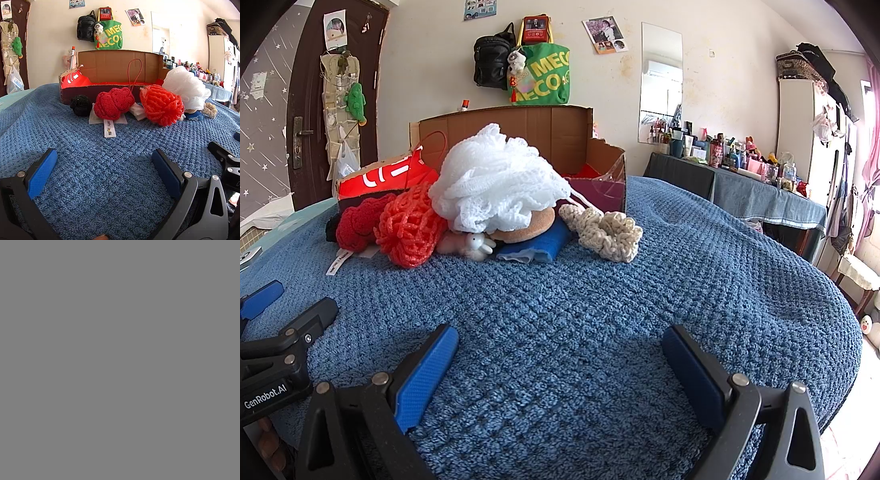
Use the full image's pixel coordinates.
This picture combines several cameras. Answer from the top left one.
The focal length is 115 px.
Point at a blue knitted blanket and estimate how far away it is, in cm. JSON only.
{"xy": [97, 177], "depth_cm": 8.5}
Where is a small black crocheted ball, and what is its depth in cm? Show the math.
Position in the image: (81, 105)
Edges: (78, 116), (83, 95)
Span in pixels = √((83 - 78)² + (116 - 95)²) = 22 px
Actual span ≈ 3.4 cm
Distance from the camera = focal length × actual span / span in pixels = 115 × 3.4 / 22 = 17.8 cm
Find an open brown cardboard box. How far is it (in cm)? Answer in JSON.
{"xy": [120, 65], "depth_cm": 43.6}
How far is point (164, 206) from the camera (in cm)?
5.3
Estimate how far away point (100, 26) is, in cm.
94.7
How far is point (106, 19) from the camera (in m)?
0.98
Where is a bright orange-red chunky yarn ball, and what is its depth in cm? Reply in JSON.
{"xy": [162, 104], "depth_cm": 13.7}
